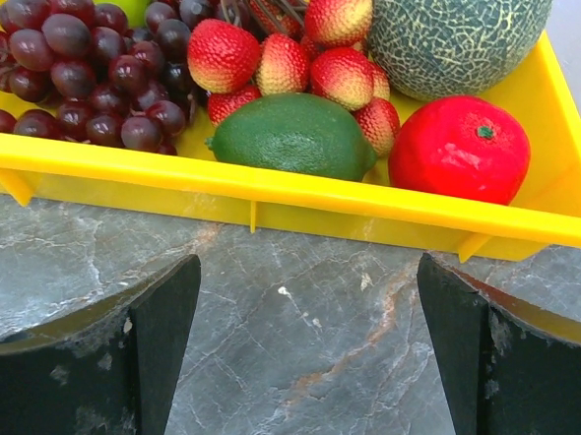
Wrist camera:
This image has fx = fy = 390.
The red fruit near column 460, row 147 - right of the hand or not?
Yes
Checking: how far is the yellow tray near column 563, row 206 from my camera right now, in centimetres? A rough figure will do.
22 cm
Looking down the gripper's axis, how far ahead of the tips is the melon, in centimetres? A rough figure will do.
14 cm
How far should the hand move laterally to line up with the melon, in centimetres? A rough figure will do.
8 cm right
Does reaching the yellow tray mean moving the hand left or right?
Right
